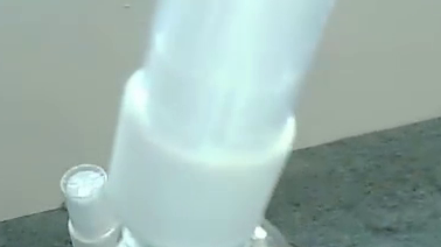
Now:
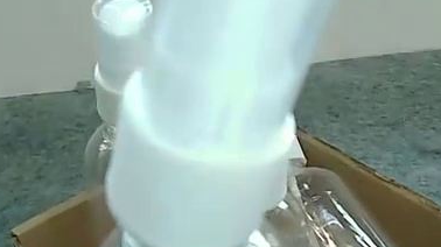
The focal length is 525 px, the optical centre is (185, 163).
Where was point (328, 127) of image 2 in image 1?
[291, 217]
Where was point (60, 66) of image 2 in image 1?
[46, 188]
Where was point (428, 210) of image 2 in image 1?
out of view
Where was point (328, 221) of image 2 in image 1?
out of view
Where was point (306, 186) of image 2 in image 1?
out of view
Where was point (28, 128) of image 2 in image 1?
out of view
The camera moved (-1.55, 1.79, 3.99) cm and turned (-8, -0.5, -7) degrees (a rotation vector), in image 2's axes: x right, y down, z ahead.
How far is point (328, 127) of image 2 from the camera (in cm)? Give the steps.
Same point in image 1: (291, 217)
Lens distortion: small
With the camera's turn undone = (291, 217) rotated by (8, 0.5, 7) degrees = (292, 156)
Disparity in x = 292 - 328 = -36 px
Pixels from centre = 292 - 185 = 107 px
Depth = (focal length * move right - pixels from centre * move ahead) / disparity = (525 * (-1.55) - 107 * 3.99) / (-36) = (-813.75 - 426.93) / (-36) = -1240.68 / (-36) = 34.5 cm
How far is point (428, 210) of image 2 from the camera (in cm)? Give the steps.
Same point in image 1: out of view, so can't triangulate
Estimated depth ≈ 23.2 cm
